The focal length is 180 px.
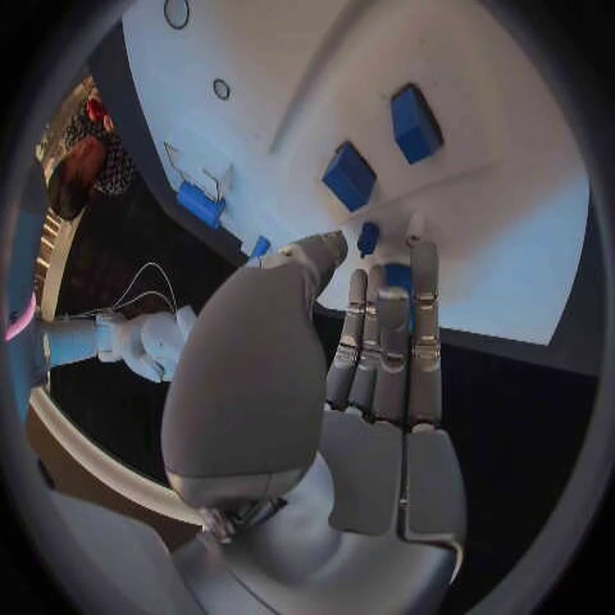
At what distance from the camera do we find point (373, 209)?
10.1 cm

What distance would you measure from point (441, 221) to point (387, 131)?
0.052 metres

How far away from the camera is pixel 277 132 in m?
0.079

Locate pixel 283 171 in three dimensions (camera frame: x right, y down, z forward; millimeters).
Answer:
(-18, -79, 110)

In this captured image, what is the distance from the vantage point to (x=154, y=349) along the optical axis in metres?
0.251

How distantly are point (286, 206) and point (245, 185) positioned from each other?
0.047 metres

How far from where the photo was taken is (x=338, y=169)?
0.066 metres

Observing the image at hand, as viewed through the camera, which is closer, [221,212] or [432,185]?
[432,185]

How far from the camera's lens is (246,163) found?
118mm

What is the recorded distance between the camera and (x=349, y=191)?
7.2cm

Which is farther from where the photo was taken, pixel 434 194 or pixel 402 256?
pixel 402 256

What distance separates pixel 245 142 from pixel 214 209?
4.44 inches

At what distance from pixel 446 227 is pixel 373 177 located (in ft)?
0.163

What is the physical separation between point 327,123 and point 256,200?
11.2 centimetres

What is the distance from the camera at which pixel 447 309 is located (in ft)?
0.447

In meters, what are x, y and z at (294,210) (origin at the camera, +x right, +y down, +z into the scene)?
(-0.013, -0.069, 0.145)

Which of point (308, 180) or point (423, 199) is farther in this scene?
point (308, 180)

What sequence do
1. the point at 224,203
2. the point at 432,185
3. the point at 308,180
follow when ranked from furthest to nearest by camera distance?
the point at 224,203
the point at 308,180
the point at 432,185

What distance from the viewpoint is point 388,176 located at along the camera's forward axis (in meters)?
0.072

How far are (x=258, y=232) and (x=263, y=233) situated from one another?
11mm

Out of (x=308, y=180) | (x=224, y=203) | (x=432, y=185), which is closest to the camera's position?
(x=432, y=185)

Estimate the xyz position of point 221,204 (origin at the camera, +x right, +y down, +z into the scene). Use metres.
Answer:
(-0.111, -0.104, 0.188)

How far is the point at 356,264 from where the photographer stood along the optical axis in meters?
0.165
